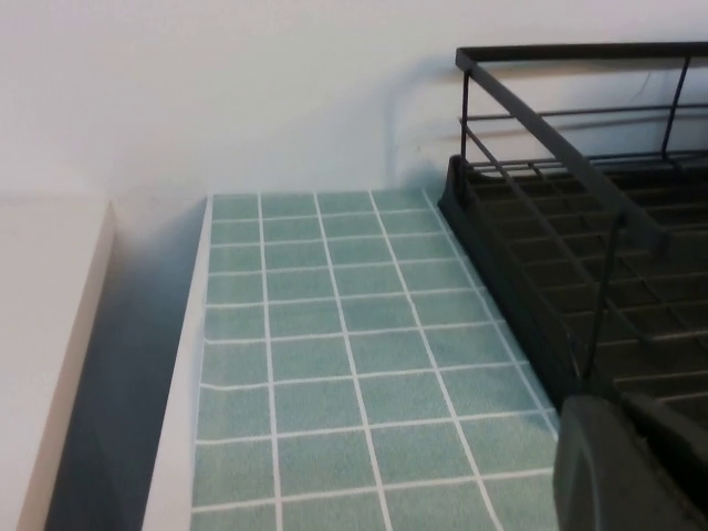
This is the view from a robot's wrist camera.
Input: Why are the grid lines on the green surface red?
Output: The grid lines on the green surface are white, not red.
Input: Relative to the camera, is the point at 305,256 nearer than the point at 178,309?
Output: Yes.
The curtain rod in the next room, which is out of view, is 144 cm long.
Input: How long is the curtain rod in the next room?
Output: The curtain rod in the next room is 144 cm long.
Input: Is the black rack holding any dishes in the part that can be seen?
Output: No, the visible part of the black rack is empty.
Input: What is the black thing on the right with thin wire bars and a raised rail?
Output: It is a black wire rack that looks like a dish rack.
